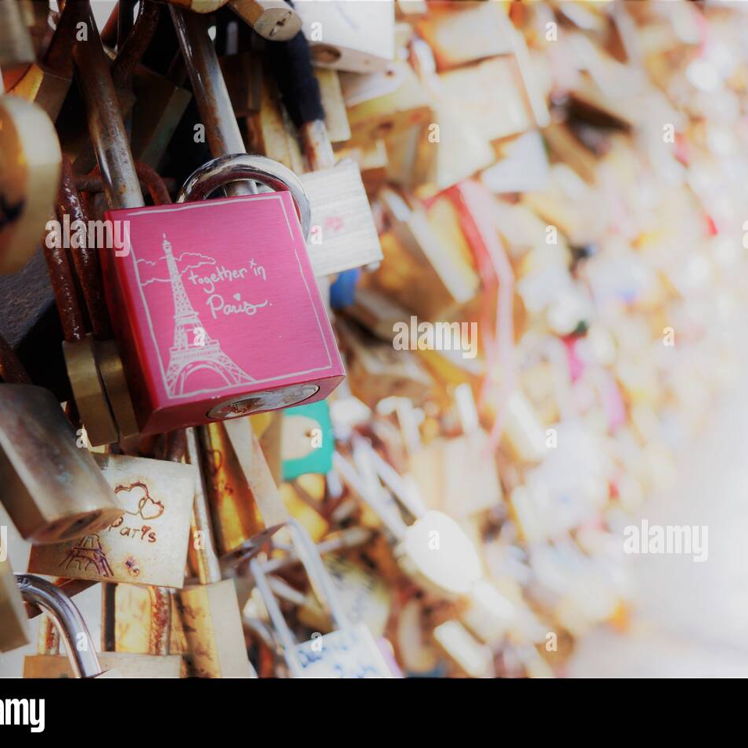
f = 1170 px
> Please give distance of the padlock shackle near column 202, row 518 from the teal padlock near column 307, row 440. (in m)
around 0.096 m
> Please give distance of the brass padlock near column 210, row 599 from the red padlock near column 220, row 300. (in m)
around 0.078 m
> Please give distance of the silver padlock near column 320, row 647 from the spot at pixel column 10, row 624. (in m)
around 0.112 m
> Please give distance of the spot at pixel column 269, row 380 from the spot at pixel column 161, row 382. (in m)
around 0.022 m
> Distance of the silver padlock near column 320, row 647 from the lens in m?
around 0.313 m
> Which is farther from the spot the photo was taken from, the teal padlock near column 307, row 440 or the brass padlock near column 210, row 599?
the teal padlock
